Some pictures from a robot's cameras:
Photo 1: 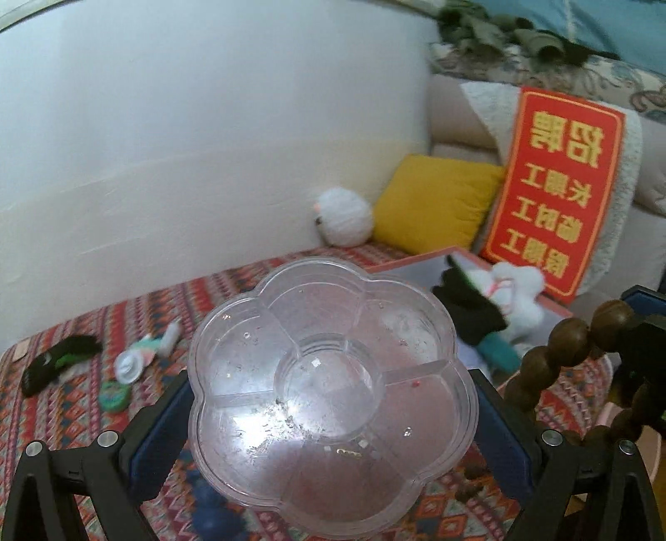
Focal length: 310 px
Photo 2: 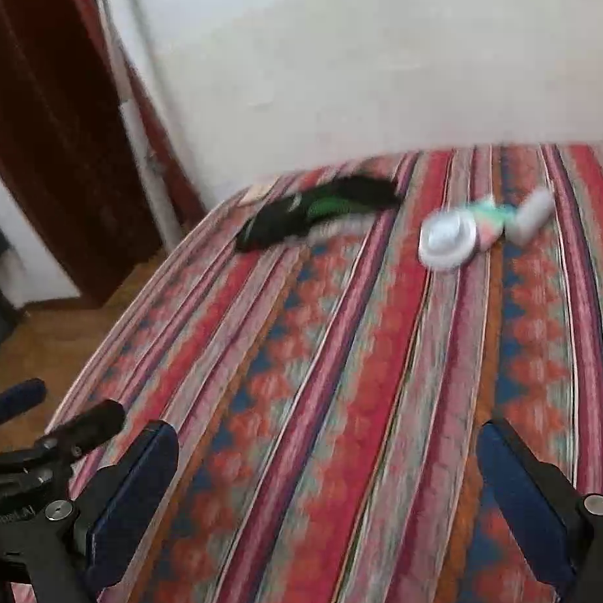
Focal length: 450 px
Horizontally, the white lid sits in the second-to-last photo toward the left.
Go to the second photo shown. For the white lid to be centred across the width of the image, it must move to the left.
